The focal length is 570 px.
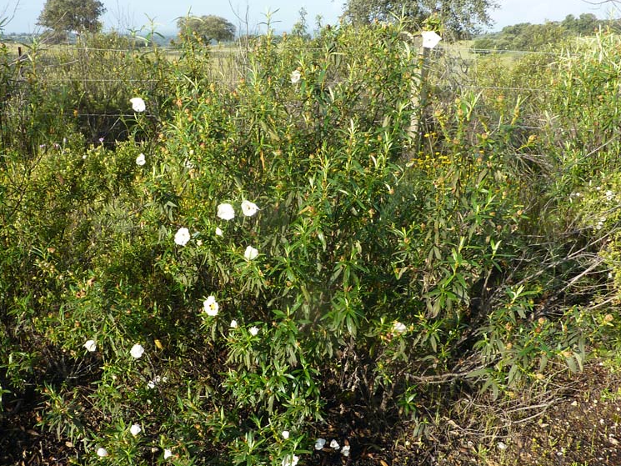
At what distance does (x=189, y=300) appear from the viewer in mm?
2378

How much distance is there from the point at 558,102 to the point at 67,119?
136 inches

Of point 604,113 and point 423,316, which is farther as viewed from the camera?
point 604,113

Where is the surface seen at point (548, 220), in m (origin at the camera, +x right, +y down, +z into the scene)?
(1.25, -0.06, 3.07)

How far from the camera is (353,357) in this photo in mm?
2572

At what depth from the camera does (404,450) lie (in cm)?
262

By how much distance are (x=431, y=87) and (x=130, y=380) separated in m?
1.82

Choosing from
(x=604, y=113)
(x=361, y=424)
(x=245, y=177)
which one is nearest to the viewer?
(x=245, y=177)

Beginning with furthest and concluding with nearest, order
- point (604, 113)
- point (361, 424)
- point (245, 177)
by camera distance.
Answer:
point (604, 113) > point (361, 424) > point (245, 177)

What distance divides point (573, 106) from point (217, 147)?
2.34 meters

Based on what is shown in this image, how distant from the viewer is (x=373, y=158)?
201 cm

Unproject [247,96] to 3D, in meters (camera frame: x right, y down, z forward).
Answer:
(-0.24, -0.53, 2.22)

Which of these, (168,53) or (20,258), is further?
(168,53)

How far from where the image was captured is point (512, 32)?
24.6 metres

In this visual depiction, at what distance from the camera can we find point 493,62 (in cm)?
791

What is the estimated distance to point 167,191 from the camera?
6.99ft

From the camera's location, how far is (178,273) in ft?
7.42

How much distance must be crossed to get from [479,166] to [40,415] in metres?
2.10

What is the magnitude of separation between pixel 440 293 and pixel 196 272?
3.17ft

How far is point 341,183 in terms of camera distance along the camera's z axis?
2000 mm

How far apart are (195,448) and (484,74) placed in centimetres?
599

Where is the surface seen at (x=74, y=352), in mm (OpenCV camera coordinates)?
(-956, 483, 2276)

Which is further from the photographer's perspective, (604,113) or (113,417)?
(604,113)
